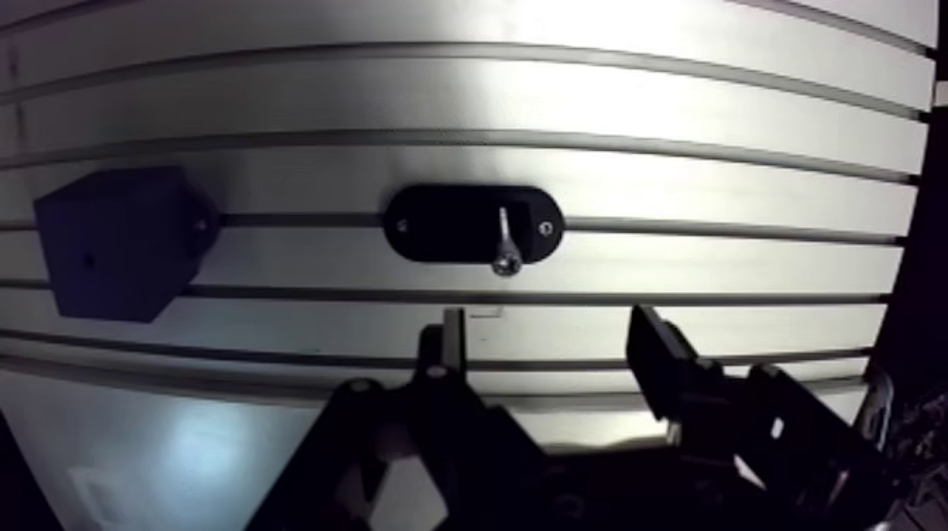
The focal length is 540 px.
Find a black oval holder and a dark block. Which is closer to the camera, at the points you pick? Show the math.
Black oval holder: at (436, 223), depth ≈ 30.8 cm
Dark block: at (119, 240), depth ≈ 25.0 cm
Comparison: 25.0 < 30.8
Closer to the camera: dark block
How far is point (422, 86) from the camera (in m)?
0.29
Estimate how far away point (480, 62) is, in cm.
28.3
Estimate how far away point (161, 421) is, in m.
0.37
